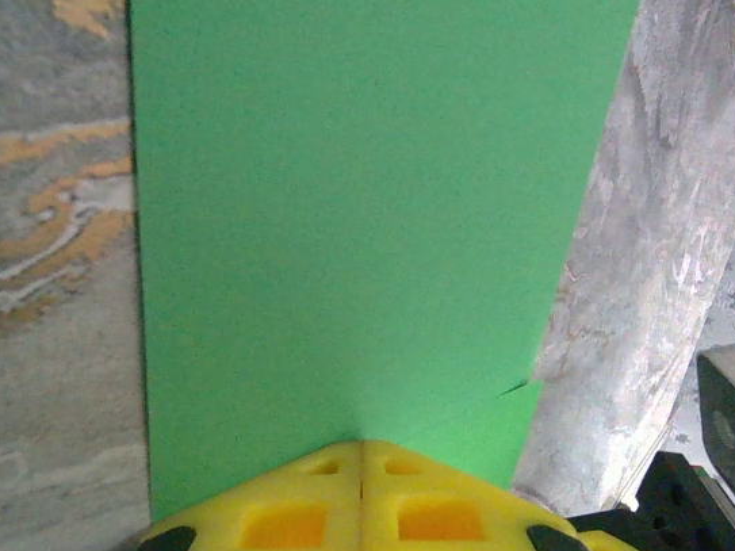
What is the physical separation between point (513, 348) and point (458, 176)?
0.193ft

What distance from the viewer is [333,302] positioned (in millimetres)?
75

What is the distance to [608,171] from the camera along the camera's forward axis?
15.3 centimetres

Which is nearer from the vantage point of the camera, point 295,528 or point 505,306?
point 295,528

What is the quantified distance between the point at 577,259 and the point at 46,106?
0.475ft

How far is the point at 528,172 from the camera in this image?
0.107 meters

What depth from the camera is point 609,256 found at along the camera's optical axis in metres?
0.183

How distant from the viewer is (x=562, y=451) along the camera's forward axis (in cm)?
22.3

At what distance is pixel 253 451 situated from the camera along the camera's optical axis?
2.85 inches

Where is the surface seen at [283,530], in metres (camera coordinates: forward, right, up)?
(0.072, -0.011, -0.035)

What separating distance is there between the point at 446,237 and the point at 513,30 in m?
0.035

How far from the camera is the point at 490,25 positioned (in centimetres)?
8.1

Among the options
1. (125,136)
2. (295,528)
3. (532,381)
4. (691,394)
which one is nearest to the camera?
(125,136)

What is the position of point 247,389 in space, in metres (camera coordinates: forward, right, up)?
(0.067, -0.015, -0.015)

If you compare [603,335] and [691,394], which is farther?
[691,394]

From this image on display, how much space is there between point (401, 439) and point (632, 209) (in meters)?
0.130

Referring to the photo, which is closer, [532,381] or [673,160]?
[532,381]

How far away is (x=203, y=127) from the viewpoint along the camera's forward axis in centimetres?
5.1

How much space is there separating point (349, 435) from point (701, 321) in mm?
506

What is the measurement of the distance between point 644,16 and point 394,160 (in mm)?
103

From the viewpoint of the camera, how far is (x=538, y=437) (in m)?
0.187

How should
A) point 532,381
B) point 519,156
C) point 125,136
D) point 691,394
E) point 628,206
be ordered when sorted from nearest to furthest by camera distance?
point 125,136, point 519,156, point 532,381, point 628,206, point 691,394

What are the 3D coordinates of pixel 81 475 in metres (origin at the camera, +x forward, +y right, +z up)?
(0.054, -0.030, -0.021)
